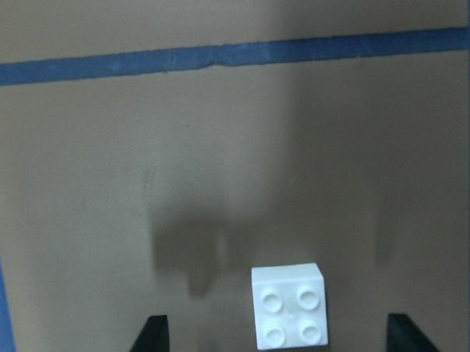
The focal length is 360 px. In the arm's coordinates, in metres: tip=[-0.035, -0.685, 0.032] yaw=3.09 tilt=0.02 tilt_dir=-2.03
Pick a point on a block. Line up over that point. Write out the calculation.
Block: pixel (288, 292)
Going straight down, the gripper lands at: (279, 315)
Error right in the picture: about 0.004 m
Error up in the picture: about 0.010 m
Picture right, in the arm's axes = (cos(yaw), sin(yaw)) = (cos(3.09), sin(3.09)) = (-0.999, 0.052)
Picture up, in the arm's axes = (-sin(yaw), cos(yaw)) = (-0.052, -0.999)
Move = error right * picture right + error up * picture up = 0.004 * (-0.999, 0.052) + 0.010 * (-0.052, -0.999) = (-0.005, -0.010) m
New position = tip + move = (-0.035, -0.685) + (-0.005, -0.010) = (-0.040, -0.695) m
Length of the move = sqrt((-0.005)^2 + (-0.010)^2) = 0.011 m
Lined up before the move (within 0.02 m)? 0.011 < 0.02, so yes
